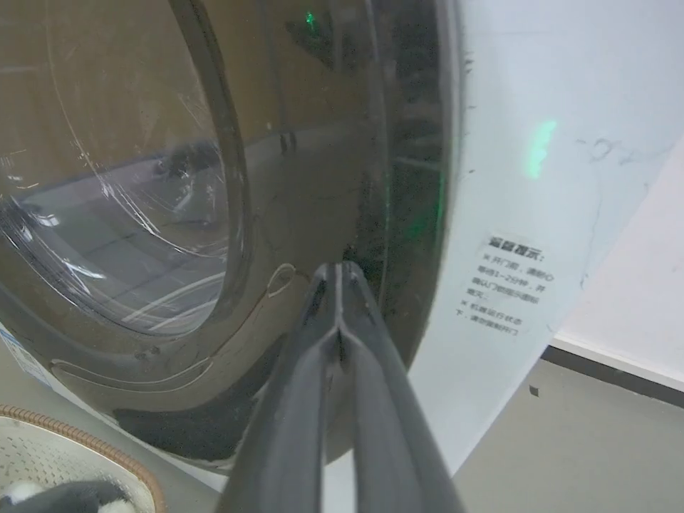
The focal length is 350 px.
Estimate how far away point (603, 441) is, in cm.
64.9
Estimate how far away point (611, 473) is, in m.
0.597
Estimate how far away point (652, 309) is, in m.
0.657
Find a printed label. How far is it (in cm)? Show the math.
Pixel: (509, 283)
Edges: (473, 270), (540, 301)
Apparent size = sqrt((540 - 473)^2 + (301 - 270)^2) = 74 px
True size: about 3.4 cm
Depth = focal length * true size / apparent size = 350 * 3.4 / 74 = 16.1 cm
